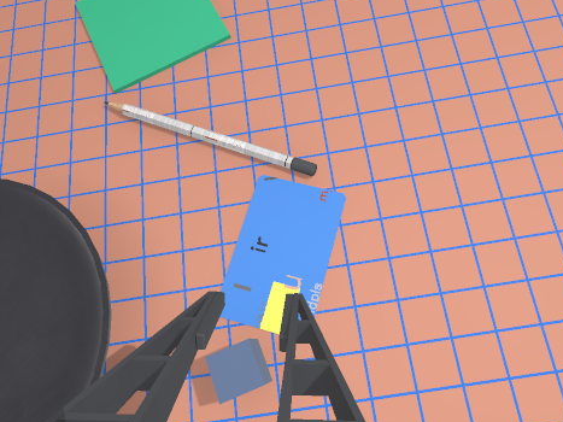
How far do the fingertips need to slide left or right to match up with the pencil?
Answer: It's 4.2 centimeters left.
alignment move for the tile at (148, 31)?
Answer: The move is 9.7 centimeters left and 10.4 centimeters up.
Using the camera on my hand, how far up or down is the block at (238, 369) from where I point?
Answer: 6.2 centimeters down in the wrist view.
How far is the block at (238, 369) displaced sideways from the gripper fingers?
Answer: Roughly 1.8 centimeters left.
Relative to my fingertips, how far to the side is point (377, 105)?
Answer: Probably 5.7 centimeters right.
Where is point (25, 279) left-right relative to the gripper fingers, and how far?
Answer: For point (25, 279): 14.8 centimeters left.
fingertips—the card distance?
Answer: 10.2 centimeters from the fingertips.
